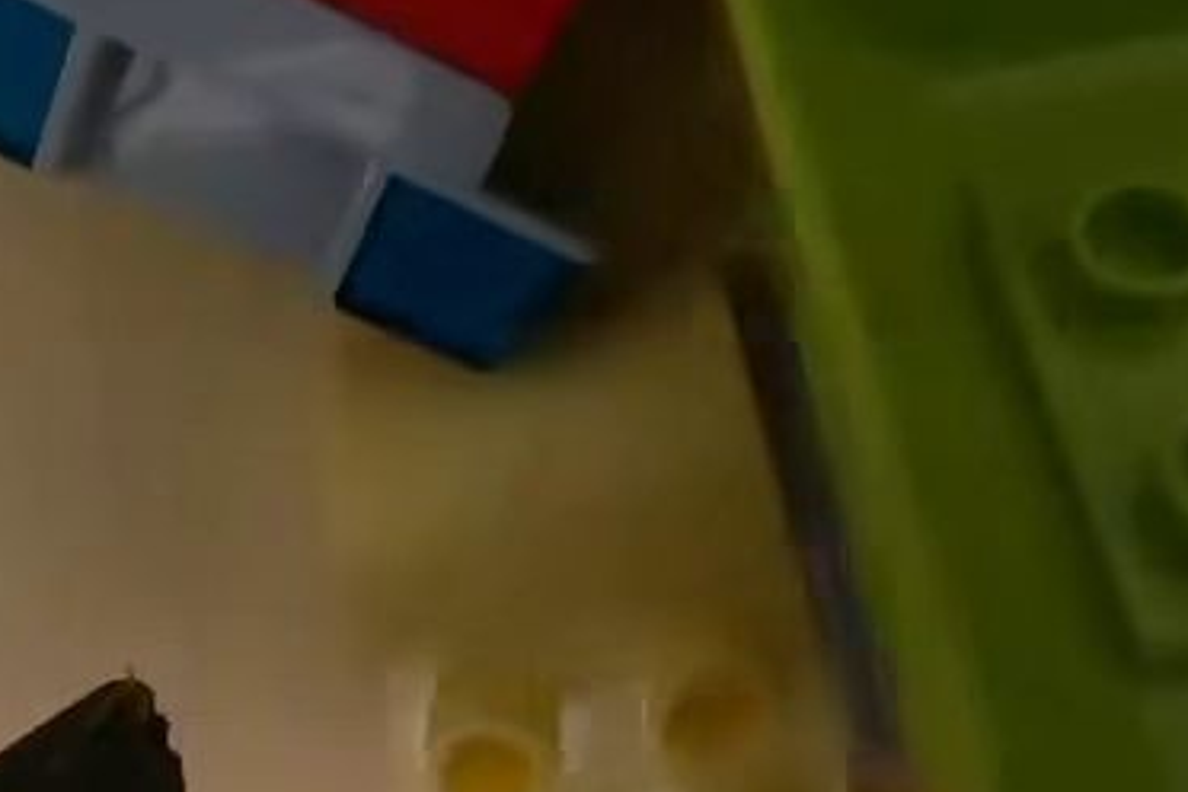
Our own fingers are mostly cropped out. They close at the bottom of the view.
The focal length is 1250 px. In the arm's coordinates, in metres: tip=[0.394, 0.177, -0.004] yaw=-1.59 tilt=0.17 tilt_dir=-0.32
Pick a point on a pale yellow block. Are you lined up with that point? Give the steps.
Pale yellow block: pixel (592, 758)
Spot straight below the gripper: (624, 755)
Gap right in the image: about -0.003 m
Gap up in the image: about 0.001 m
Image right, in the arm's axes = (cos(yaw), sin(yaw)) = (cos(-1.59), sin(-1.59)) = (-0.019, -1.000)
Image up, in the arm's axes = (-sin(yaw), cos(yaw)) = (1.000, -0.019)
Move = gap right * image right + gap up * image up = -0.003 * (-0.019, -1.000) + 0.001 * (1.000, -0.019) = (0.001, 0.003) m
Goal = tip + move = (0.394, 0.177) + (0.001, 0.003) = (0.395, 0.180) m
Length of the move = sqrt(0.001^2 + 0.003^2) = 0.003 m
Lined up (within 0.02 m)? 0.003 < 0.02, so yes
